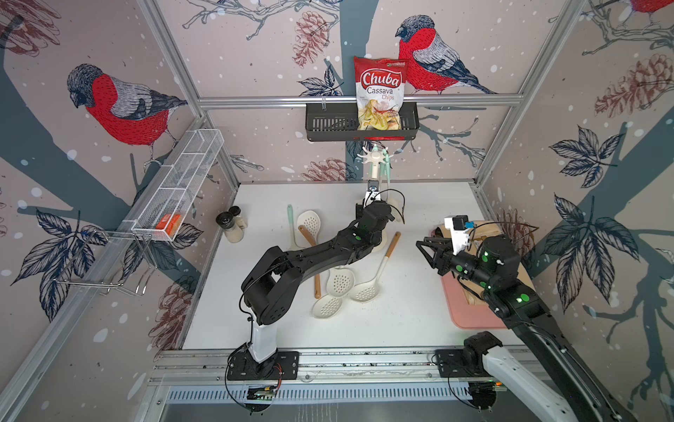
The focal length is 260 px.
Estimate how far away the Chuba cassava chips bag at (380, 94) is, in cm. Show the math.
Endpoints: (380, 58), (380, 129)
Actual size ≈ 23.0 cm
Size in the image = 129 − 58 = 71 px
Depth = focal length × actual size / size in the image = 260 × 23.0 / 71 = 84.2 cm
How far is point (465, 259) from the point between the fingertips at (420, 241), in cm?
13.0
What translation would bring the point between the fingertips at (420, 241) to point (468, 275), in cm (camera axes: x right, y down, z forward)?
7.8, 6.1, -11.3
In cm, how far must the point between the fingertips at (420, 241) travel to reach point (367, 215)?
18.2
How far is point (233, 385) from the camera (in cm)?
72.1
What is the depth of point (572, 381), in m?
0.425
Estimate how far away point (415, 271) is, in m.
0.931
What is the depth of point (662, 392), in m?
0.564
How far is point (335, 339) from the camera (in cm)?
79.5
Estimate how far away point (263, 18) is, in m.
0.781
